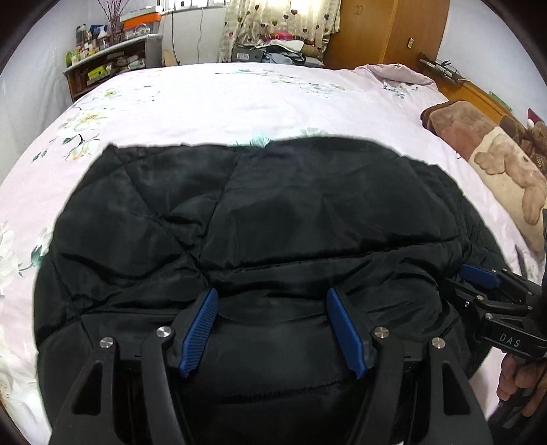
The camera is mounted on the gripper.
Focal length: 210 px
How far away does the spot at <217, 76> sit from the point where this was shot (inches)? Somewhere near 20.7 in.
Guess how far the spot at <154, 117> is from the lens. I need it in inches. 12.6 in.
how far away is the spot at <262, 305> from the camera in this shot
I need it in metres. Close to 0.104 m.
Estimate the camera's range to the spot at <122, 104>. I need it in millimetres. Looks like 354 mm.
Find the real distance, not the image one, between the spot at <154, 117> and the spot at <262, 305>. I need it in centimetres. Straight line: 40.4 cm.
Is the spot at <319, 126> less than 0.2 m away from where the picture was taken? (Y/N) N.
